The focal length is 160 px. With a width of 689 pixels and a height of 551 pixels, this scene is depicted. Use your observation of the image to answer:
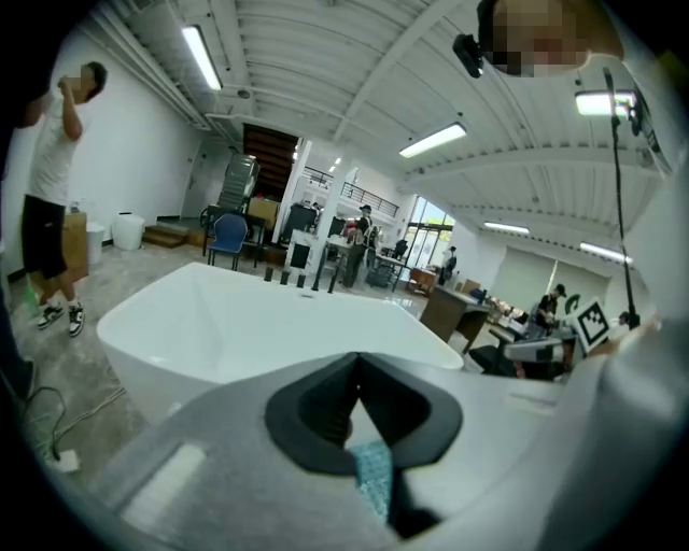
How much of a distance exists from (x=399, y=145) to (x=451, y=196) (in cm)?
265.4

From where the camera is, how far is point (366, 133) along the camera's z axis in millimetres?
3071

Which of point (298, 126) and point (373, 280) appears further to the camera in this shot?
point (373, 280)

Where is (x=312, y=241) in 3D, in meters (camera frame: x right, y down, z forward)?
(-0.859, -0.635, 3.457)

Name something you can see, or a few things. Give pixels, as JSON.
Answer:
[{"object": "mat", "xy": [373, 478]}]

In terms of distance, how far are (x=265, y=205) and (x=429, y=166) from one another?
4162 millimetres

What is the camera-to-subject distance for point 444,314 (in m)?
2.064

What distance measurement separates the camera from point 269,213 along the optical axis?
3488mm

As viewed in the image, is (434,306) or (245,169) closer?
(434,306)

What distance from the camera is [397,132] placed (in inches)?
106.03

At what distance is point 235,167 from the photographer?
10.052 ft

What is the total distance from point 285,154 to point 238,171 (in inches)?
60.78

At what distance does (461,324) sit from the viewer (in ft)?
8.392

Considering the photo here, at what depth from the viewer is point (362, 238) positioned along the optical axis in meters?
3.593

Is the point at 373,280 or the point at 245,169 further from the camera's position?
the point at 373,280

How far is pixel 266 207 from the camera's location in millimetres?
3412

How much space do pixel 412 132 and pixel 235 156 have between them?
13.419 ft

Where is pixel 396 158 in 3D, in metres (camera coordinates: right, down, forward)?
(1.187, -2.998, 3.771)
